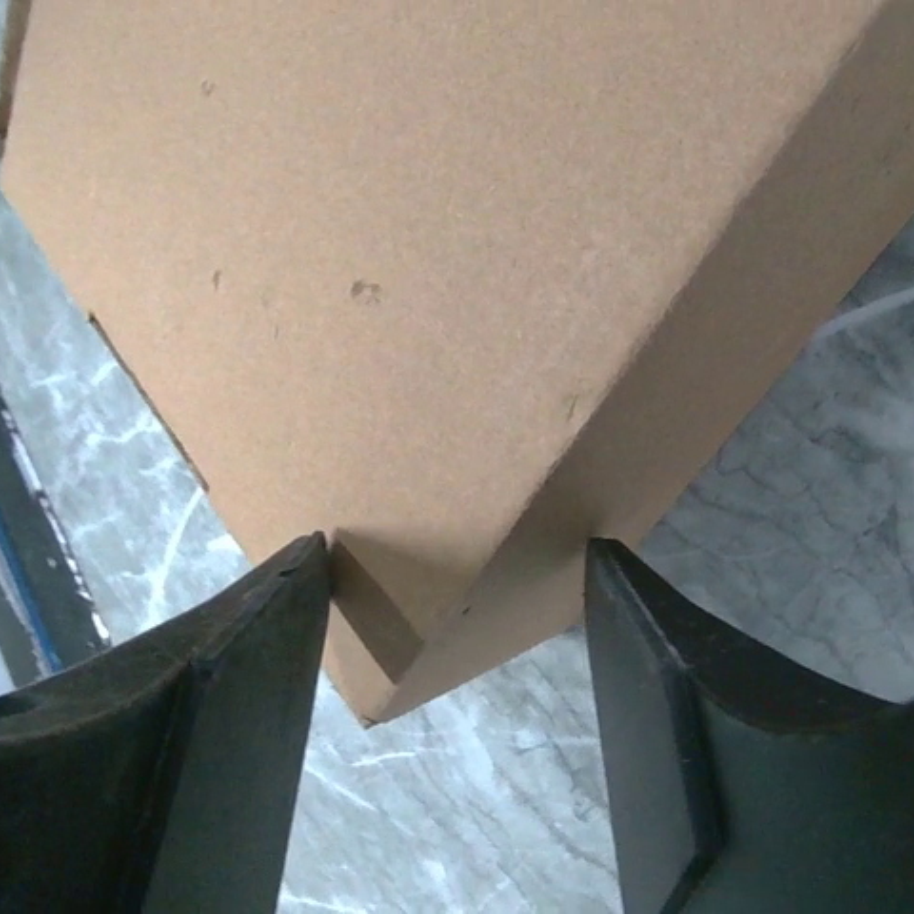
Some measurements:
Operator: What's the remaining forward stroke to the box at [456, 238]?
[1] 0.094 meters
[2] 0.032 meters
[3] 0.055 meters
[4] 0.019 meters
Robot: 4
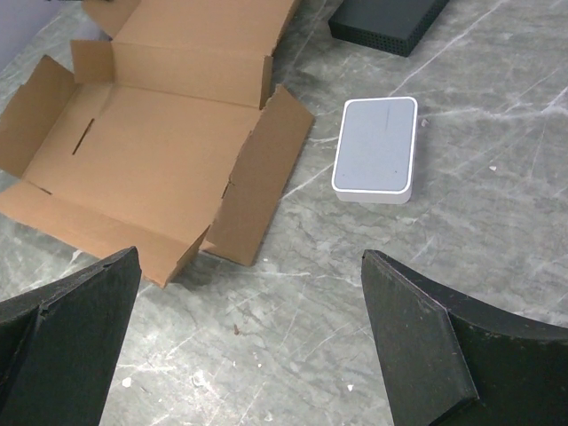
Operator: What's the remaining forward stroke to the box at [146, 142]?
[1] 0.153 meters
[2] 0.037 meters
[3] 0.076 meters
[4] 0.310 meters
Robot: 4
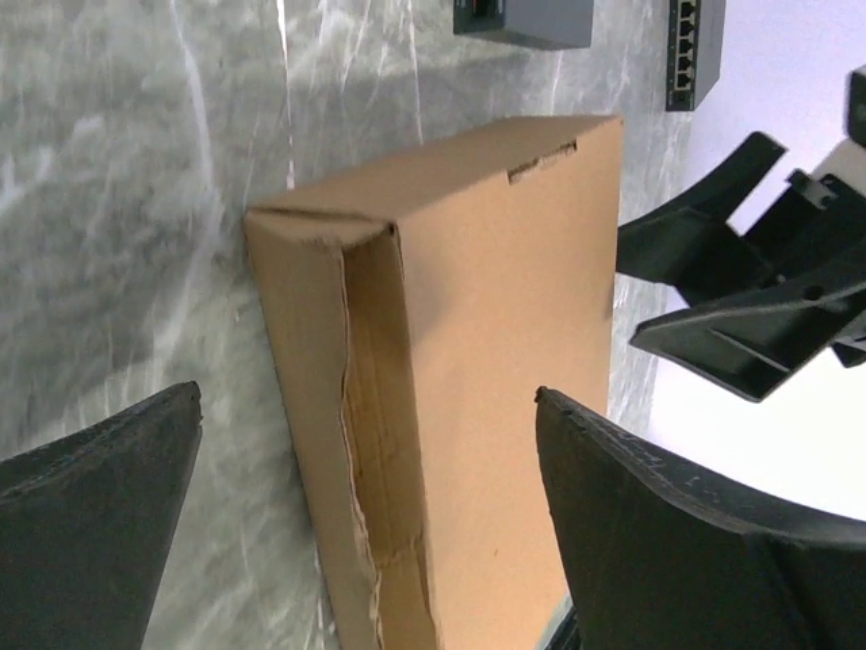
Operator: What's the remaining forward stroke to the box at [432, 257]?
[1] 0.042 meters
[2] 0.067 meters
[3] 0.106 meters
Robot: 1
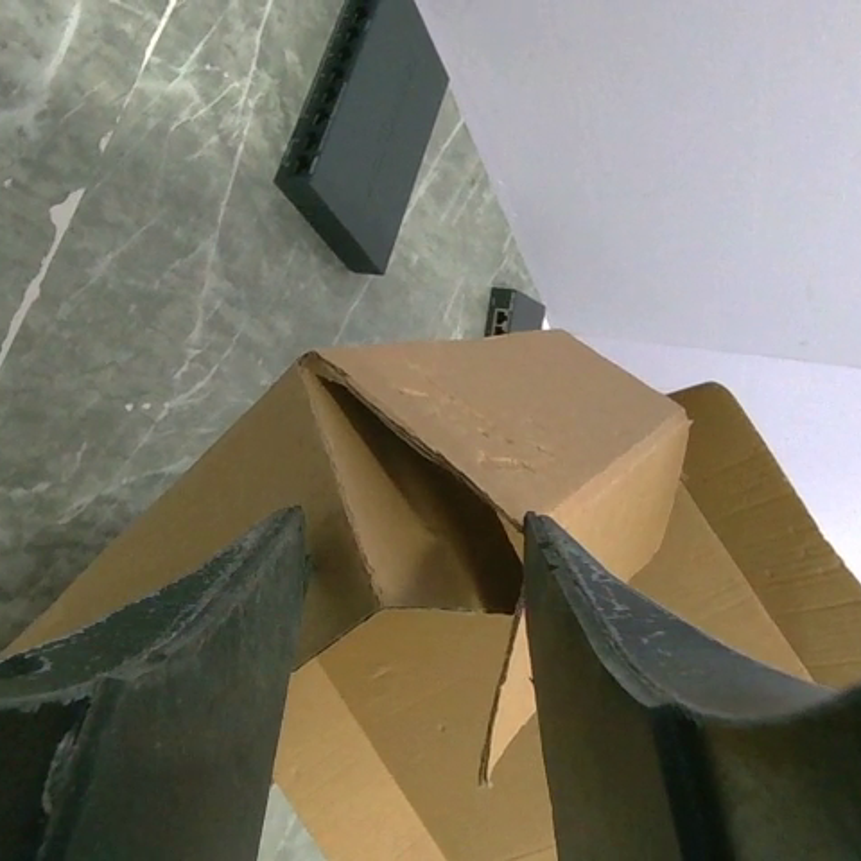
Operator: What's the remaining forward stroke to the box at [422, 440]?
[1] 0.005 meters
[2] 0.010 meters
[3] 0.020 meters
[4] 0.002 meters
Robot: 3
